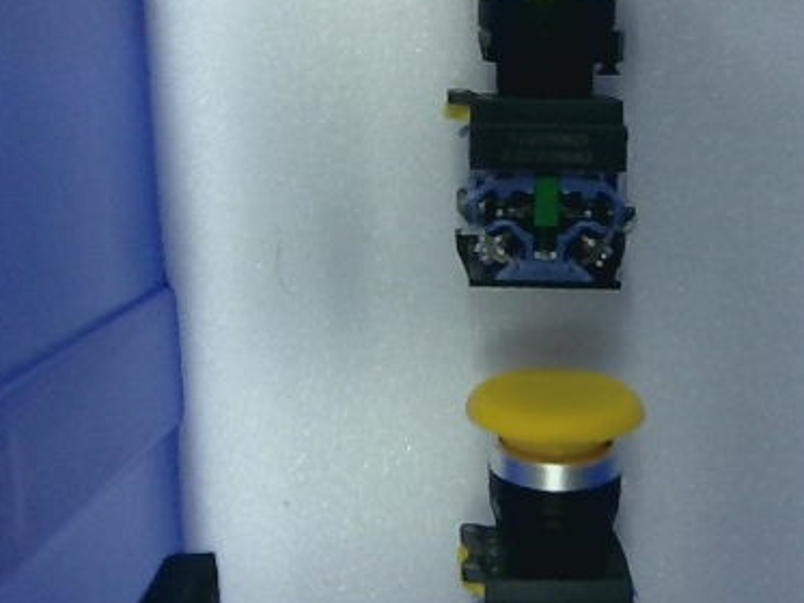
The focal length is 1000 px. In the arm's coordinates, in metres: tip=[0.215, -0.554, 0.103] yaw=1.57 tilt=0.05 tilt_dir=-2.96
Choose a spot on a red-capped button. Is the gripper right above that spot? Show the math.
Red-capped button: pixel (548, 153)
Going straight down, the gripper lands at: (519, 469)
Offset right in the picture ≈ 0.007 m
Offset up in the picture ≈ 0.067 m
Picture right, in the arm's axes = (cos(yaw), sin(yaw)) = (cos(1.57), sin(1.57)) = (0.001, 1.000)
Picture up, in the arm's axes = (-sin(yaw), cos(yaw)) = (-1.000, 0.001)
Move = offset right × picture right + offset up × picture up = 0.007 × (0.001, 1.000) + 0.067 × (-1.000, 0.001) = (-0.067, 0.007) m
New position = tip + move = (0.215, -0.554) + (-0.067, 0.007) = (0.148, -0.547) m
Distance to move = √((-0.067)² + 0.007²) = 0.067 m
Lined up (within 0.02 m)? 0.067 ≥ 0.02, so no
